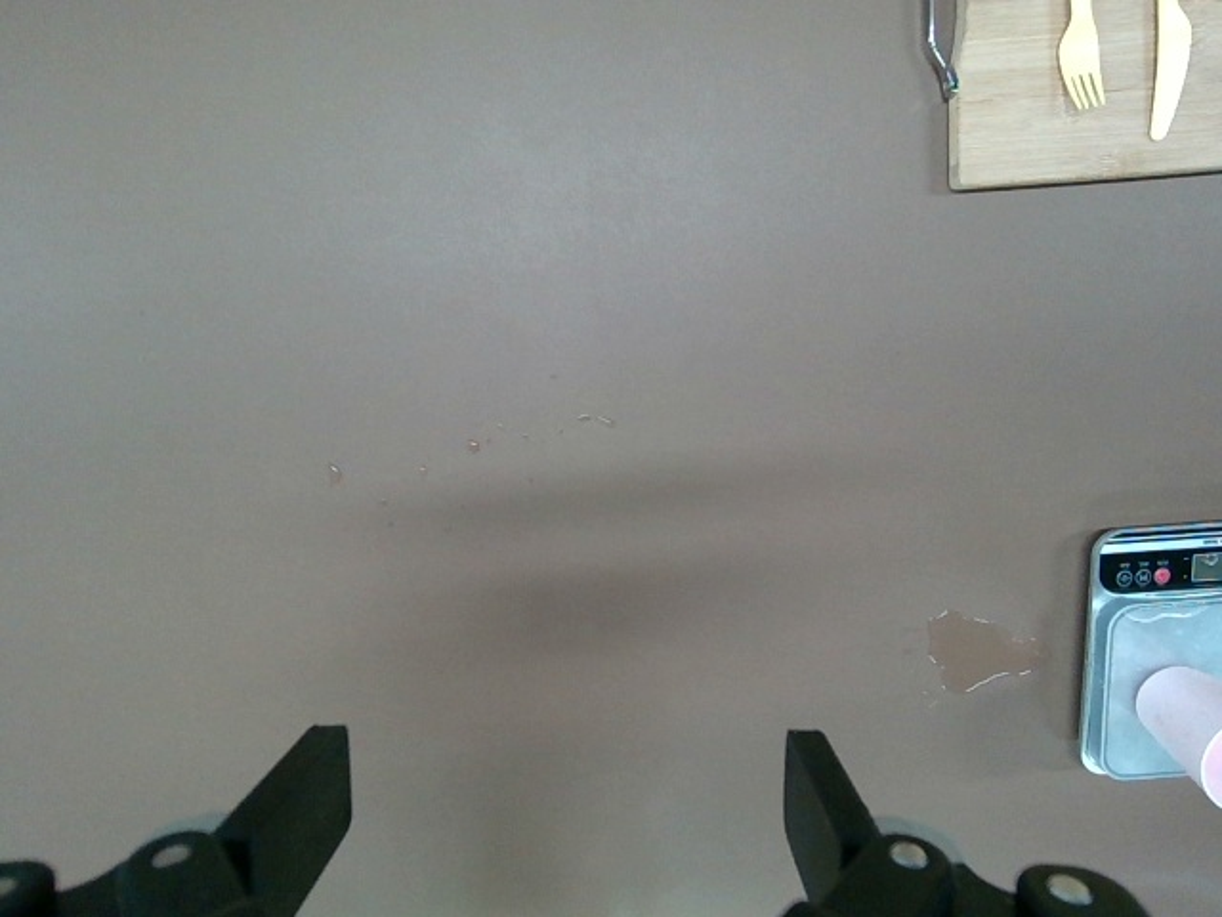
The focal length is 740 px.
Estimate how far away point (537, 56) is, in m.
0.495
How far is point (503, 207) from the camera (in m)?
0.513
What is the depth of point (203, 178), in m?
0.504
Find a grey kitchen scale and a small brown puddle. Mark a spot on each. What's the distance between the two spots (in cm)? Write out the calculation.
Grey kitchen scale: pixel (1156, 577), depth: about 55.2 cm
Small brown puddle: pixel (974, 650), depth: about 58.5 cm
Difference across the image: about 13.6 cm
Depth difference = 58.5 - 55.2 = 3.3 cm
Total distance = sqrt(difference across the image^2 + depth difference^2) = sqrt(13.6^2 + 3.3^2) = 14.0 cm
